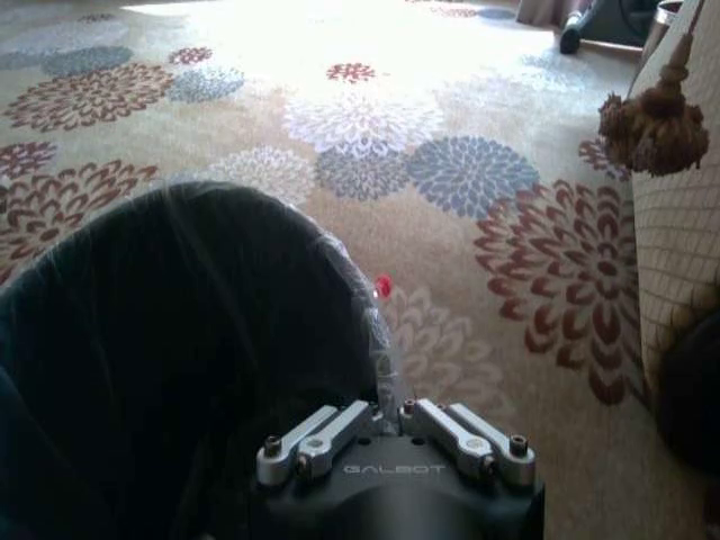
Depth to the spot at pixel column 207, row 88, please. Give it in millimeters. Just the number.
1446
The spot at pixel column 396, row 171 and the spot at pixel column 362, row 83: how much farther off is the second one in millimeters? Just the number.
429
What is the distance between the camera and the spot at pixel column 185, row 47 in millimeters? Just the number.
1781
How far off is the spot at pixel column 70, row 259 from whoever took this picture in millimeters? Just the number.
212
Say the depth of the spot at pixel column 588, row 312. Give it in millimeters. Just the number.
699
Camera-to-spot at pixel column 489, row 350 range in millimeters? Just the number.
645
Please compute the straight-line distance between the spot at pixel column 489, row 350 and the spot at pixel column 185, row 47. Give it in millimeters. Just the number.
1837
